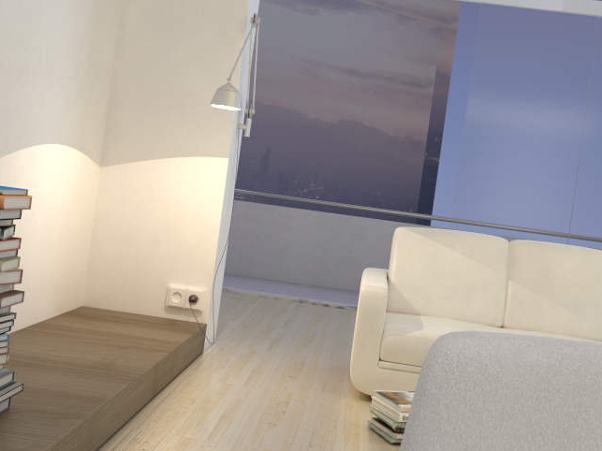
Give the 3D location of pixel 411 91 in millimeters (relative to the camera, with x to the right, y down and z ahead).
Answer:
(1839, -2236, 13745)

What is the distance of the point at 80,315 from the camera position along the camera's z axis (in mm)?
4374

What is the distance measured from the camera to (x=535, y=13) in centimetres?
695

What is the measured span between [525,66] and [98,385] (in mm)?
5094

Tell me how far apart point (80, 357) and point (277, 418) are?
2.80 ft

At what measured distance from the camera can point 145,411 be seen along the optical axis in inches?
133

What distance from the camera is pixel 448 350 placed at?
870 mm

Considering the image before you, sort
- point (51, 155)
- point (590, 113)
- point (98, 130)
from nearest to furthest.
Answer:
point (51, 155) < point (98, 130) < point (590, 113)

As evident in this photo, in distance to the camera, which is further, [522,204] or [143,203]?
[522,204]

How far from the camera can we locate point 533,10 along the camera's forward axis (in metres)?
6.95

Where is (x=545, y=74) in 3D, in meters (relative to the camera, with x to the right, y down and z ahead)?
(2.07, -1.28, 6.96)

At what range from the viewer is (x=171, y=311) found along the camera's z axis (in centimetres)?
463

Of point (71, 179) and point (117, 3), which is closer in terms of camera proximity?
point (71, 179)

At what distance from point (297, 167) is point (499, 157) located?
5853mm

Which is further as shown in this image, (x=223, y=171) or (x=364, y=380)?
(x=223, y=171)

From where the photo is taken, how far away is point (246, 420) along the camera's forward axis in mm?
3428

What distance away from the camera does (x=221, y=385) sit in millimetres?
3962

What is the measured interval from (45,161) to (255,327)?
2.24 metres

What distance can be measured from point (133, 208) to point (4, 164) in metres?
1.24

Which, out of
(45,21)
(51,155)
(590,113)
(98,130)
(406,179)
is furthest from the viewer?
(406,179)

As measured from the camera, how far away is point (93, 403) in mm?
2818

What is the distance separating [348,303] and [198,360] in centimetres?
299

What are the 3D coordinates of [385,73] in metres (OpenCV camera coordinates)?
(1.37, -2.46, 13.38)
